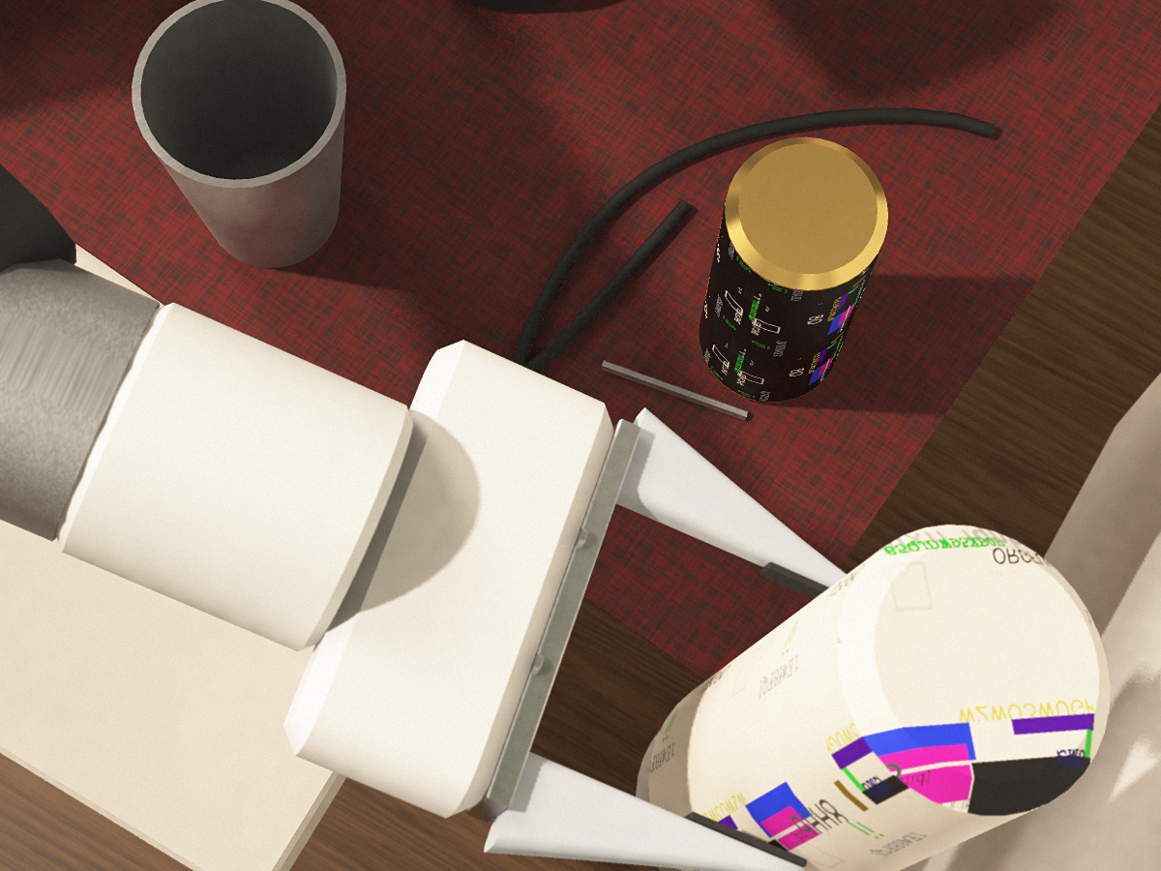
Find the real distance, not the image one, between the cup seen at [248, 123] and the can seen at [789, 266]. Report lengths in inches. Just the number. 9.4
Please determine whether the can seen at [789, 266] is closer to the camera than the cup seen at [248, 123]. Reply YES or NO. YES
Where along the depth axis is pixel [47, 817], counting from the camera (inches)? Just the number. 60.4
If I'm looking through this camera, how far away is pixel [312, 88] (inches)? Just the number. 33.6
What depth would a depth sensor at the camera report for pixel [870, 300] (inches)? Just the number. 35.6
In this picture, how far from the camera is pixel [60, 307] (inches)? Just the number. 20.9
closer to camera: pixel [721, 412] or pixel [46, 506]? pixel [46, 506]
